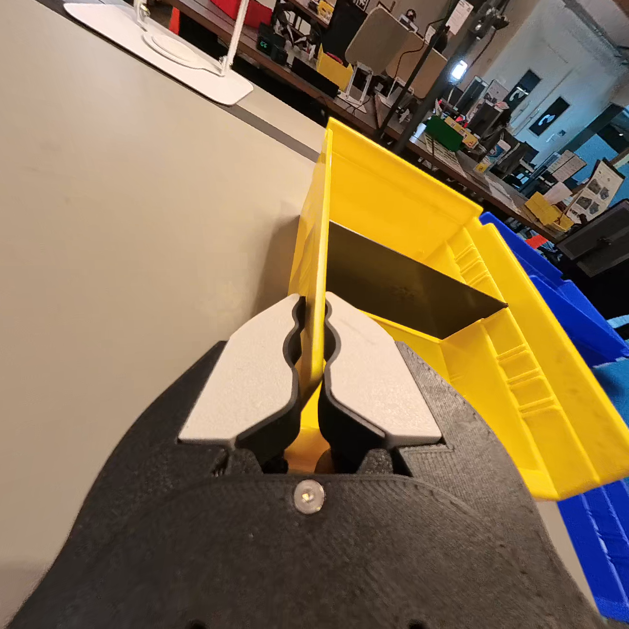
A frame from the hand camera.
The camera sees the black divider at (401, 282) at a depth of 23.7 centimetres.
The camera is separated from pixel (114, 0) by 43.7 centimetres.
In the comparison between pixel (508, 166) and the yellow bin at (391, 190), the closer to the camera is the yellow bin at (391, 190).
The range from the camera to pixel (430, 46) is 118.7 centimetres.
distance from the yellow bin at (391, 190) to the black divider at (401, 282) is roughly 13.4 centimetres
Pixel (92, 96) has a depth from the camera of 27.8 centimetres.
